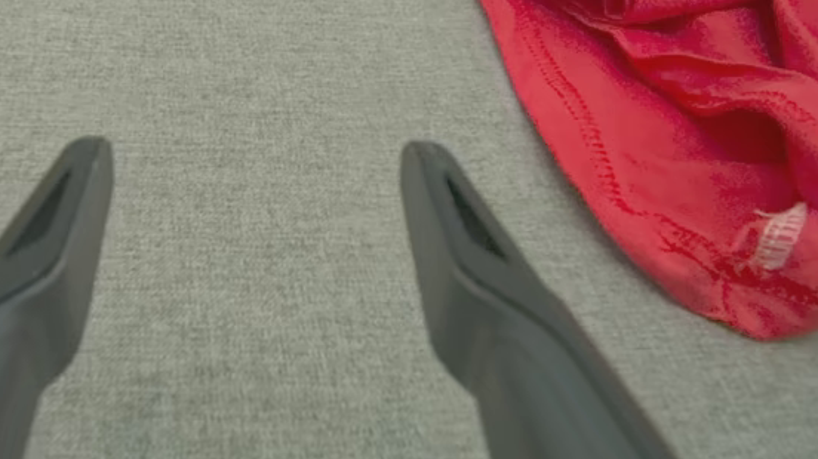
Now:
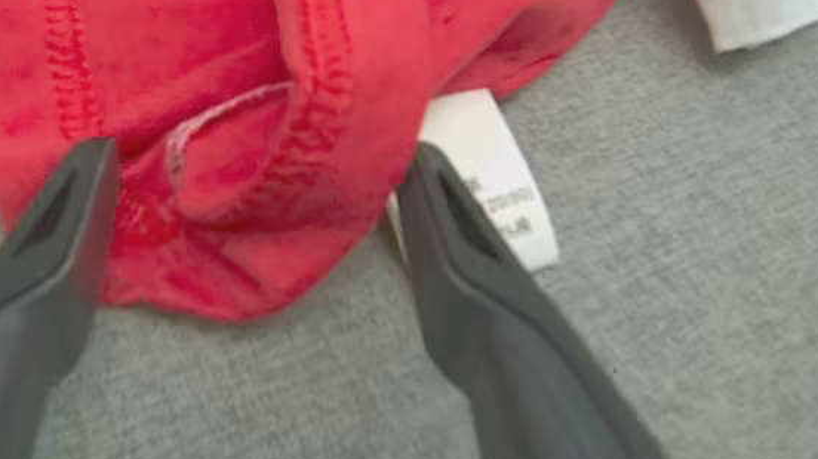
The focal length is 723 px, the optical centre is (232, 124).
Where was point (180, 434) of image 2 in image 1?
[670, 348]
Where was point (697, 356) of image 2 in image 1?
out of view
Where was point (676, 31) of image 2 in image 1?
out of view
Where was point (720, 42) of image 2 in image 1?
out of view
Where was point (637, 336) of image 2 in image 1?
out of view
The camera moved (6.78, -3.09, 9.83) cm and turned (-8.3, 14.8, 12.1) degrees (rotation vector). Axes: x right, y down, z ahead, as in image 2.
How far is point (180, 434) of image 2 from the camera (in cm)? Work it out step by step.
Same point in image 1: (670, 348)
Lens distortion: small
Without the rotation = (670, 348) rotated by (8.3, -14.8, -12.1) degrees = (460, 155)
Parallax in x = 460 − 180 = 280 px
Pixels from centre = 460 − 232 = 228 px
Depth = (focal length × move right − pixels from centre × move ahead) ÷ parallax = (723 × 6.78 − 228 × 9.83) ÷ 280 = (4901.94 − 2241.24) ÷ 280 = 2660.7 ÷ 280 = 9.5 cm
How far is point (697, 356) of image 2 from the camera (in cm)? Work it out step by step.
Same point in image 1: out of view, so can't triangulate
Depth by eye ≈ 11.2 cm
